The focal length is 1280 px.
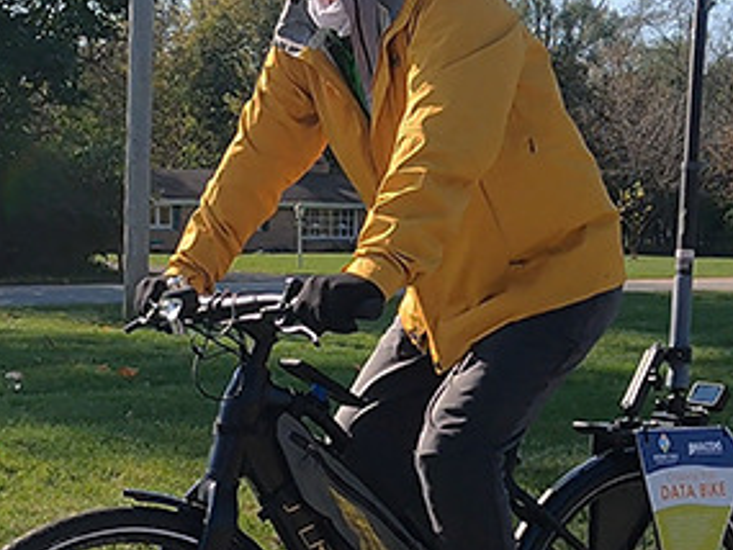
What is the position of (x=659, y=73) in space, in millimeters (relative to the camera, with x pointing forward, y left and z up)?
(63650, -13487, 9367)

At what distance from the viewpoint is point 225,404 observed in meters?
2.52

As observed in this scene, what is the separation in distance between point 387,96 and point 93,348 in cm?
826

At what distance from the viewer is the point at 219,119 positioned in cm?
6479

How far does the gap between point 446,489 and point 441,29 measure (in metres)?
0.93

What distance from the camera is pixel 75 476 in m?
5.74

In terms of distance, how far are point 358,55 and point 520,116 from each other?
369 mm

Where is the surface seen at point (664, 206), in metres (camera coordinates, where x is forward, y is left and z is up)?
(51.07, -11.10, 2.50)

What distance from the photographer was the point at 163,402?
7.86 meters

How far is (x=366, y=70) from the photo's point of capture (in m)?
2.82

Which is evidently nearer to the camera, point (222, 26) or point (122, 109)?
point (122, 109)

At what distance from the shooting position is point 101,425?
6957 mm

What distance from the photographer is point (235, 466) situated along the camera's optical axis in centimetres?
254

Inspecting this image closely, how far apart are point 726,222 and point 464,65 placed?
49.6 metres

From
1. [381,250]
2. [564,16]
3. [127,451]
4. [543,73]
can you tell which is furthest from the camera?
[564,16]

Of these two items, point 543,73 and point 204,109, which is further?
point 204,109

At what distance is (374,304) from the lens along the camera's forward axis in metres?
2.28

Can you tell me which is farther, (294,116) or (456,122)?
(294,116)

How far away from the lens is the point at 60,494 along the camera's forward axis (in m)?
5.38

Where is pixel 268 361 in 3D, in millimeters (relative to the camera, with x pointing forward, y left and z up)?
(2547, 195, -172)

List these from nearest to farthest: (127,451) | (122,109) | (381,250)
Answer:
(381,250), (127,451), (122,109)

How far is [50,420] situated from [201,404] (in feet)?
3.53

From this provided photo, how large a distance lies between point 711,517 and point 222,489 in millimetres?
1365
